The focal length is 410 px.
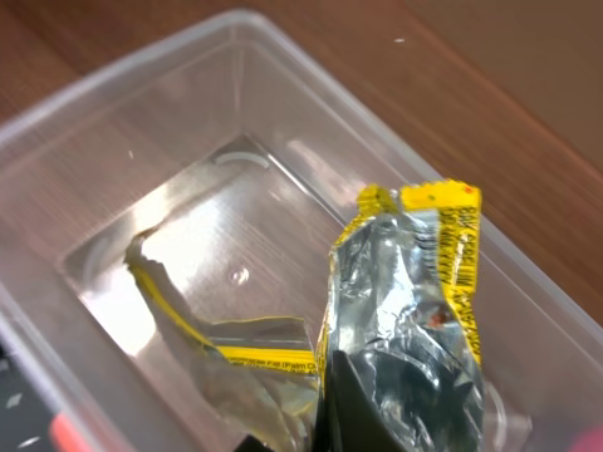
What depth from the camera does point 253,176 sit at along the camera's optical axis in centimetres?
30.0

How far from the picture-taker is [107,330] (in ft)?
0.825

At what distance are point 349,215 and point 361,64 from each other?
6.06 inches

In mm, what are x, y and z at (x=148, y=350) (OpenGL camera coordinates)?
(-91, -75, -250)

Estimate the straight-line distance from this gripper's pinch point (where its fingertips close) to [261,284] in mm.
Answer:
180

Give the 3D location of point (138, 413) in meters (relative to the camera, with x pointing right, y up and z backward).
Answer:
(-0.092, -0.107, -0.236)

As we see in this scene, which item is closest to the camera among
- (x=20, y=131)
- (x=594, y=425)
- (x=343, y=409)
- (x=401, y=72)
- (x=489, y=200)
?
(x=343, y=409)

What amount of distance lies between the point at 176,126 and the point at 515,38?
0.287 meters

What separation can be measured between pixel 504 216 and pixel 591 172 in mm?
103

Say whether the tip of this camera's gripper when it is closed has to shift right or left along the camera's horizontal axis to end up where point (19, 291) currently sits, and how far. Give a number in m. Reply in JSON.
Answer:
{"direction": "left", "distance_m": 0.131}

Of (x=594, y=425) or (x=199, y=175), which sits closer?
(x=594, y=425)

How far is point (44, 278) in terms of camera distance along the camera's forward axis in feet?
0.834

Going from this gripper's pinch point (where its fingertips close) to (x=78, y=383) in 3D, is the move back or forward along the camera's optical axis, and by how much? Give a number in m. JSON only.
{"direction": "forward", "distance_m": 0.069}

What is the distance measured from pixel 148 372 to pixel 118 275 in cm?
6.4

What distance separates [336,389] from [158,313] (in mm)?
211

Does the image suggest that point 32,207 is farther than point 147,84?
Yes

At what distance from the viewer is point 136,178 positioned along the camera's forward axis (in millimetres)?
290

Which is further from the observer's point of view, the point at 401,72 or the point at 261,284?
the point at 401,72

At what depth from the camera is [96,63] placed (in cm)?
32.2

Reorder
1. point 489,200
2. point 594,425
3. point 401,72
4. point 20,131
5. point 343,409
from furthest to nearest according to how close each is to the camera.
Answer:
point 401,72 → point 489,200 → point 594,425 → point 20,131 → point 343,409

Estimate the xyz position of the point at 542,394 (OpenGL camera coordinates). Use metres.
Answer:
(0.151, -0.106, -0.244)

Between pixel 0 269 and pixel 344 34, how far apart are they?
313 mm

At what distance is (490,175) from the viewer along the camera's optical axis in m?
0.327

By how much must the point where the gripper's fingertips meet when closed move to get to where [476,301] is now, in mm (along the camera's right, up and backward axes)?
(98, -10, -137)

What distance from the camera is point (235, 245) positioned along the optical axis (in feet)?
0.919

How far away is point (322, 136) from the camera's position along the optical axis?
0.797 feet

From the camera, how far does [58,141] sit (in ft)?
0.674
